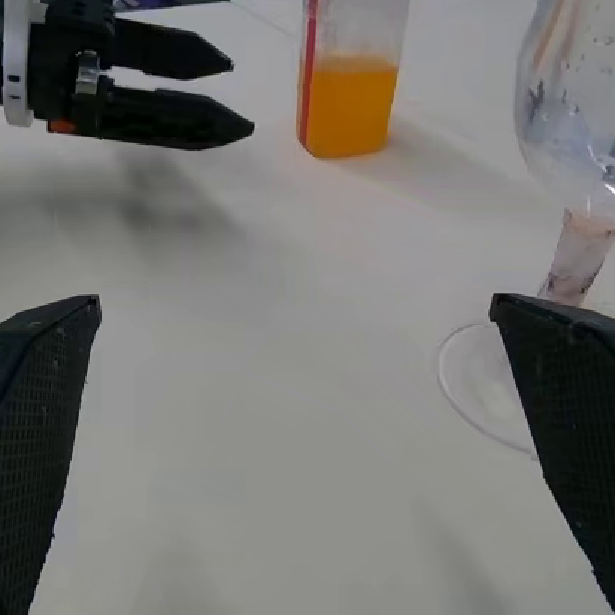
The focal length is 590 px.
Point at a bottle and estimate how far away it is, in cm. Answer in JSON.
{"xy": [356, 26], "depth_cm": 33.0}
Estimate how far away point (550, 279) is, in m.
0.20
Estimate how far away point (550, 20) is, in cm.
14.7
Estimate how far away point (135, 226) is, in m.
0.32
